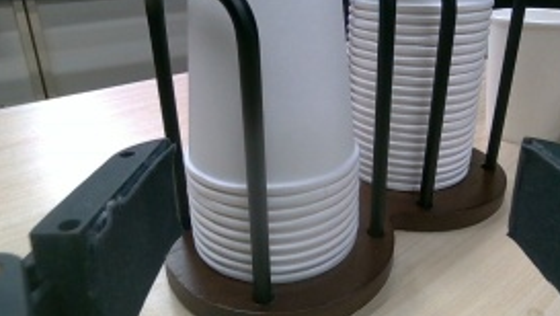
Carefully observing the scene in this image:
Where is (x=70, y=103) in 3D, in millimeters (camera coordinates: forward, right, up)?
(439, -203, 53)

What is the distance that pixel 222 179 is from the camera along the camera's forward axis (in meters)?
0.171

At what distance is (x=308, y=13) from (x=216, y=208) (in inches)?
3.23

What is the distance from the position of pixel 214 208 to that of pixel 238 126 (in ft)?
0.124

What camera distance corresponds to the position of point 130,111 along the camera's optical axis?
415mm

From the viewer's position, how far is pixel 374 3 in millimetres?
213

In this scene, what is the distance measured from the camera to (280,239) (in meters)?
0.173

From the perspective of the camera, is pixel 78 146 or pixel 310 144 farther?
pixel 78 146

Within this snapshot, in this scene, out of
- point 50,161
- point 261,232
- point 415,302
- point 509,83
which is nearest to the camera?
point 261,232

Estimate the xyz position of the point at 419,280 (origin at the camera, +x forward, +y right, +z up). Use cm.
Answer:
(19.7, 6.2, -5.4)

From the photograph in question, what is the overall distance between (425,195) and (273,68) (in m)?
0.118

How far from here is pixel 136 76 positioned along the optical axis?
1663 mm

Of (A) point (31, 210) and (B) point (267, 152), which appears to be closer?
(B) point (267, 152)

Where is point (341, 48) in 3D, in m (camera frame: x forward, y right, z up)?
(0.164, 0.023, 0.041)

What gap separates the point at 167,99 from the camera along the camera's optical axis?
0.622 ft

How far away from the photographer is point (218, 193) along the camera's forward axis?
174 millimetres

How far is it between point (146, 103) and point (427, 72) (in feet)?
0.983

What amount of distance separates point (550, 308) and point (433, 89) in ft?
0.341

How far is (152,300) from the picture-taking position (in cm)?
19.3

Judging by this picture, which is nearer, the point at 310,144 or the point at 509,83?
the point at 310,144

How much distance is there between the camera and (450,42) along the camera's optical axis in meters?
0.189

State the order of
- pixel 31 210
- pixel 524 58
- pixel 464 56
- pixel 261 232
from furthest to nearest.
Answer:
1. pixel 524 58
2. pixel 31 210
3. pixel 464 56
4. pixel 261 232
